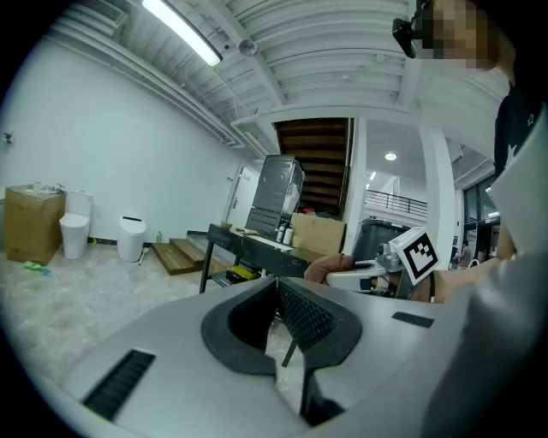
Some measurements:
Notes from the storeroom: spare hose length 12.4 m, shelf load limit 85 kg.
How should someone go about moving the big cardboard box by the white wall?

Check how heavy it is first, then lift it from underneath with both hands.

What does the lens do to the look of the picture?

Fisheye distortion with dark corners

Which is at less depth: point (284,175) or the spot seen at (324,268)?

the spot seen at (324,268)

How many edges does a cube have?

A cube has 12 edges.

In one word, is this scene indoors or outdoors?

Indoors

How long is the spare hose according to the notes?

The spare hose is 12.4 m long.

